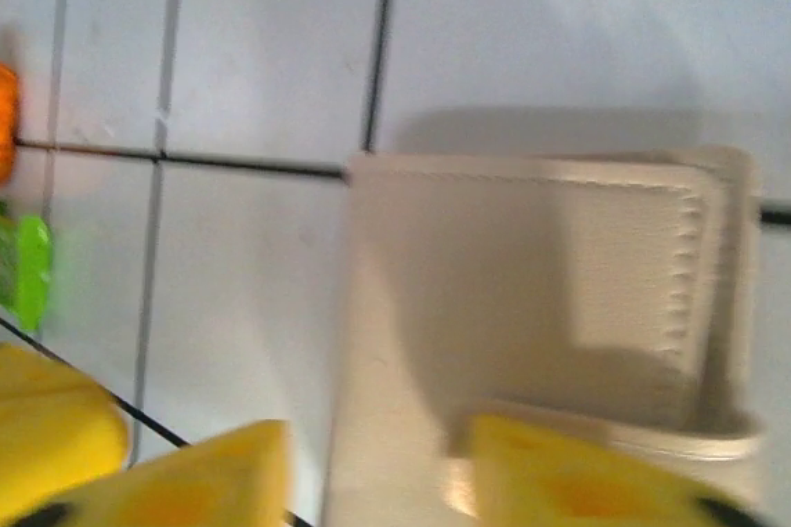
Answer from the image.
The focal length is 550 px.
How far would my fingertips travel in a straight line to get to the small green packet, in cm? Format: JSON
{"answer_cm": 23.7}
